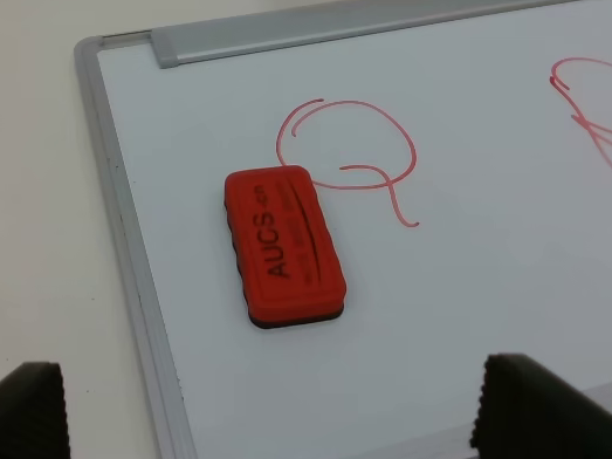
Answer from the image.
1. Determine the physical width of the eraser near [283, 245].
59 millimetres
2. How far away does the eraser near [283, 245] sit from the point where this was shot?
433 millimetres
